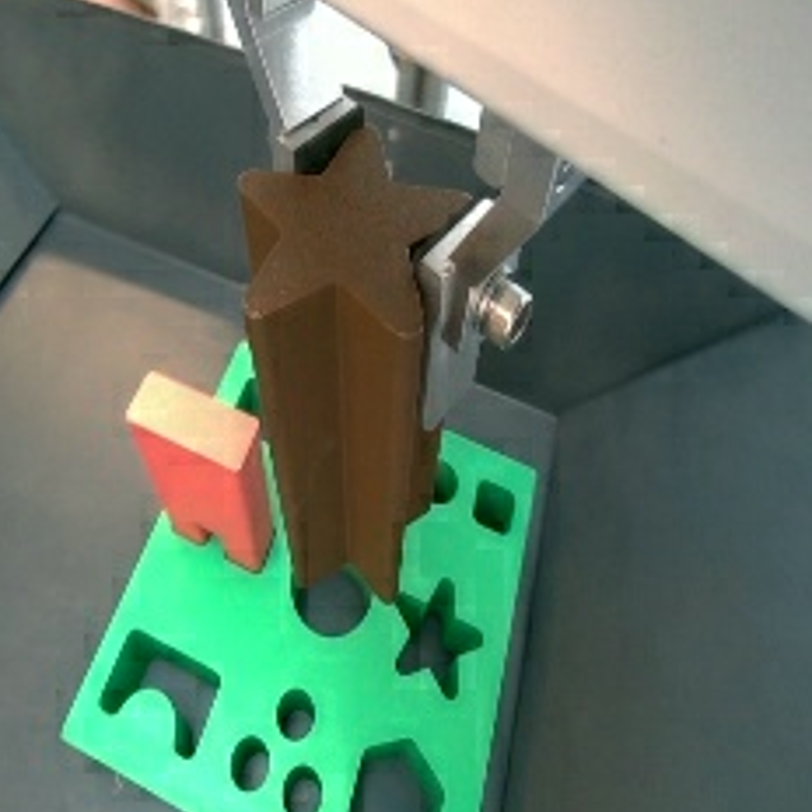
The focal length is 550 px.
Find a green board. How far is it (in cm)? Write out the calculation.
Location: (250, 771)
Edge pixels: (116, 613), (502, 680)
Size in pixels = √((502 − 116)² + (680 − 613)²) = 392 px
Real size ≈ 23.6 cm
Distance from the camera = focal length × real size ÷ size in pixels = 550 × 23.6 ÷ 392 = 33.1 cm
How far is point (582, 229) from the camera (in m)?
0.376
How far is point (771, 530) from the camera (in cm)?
30.1
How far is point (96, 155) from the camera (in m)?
0.486
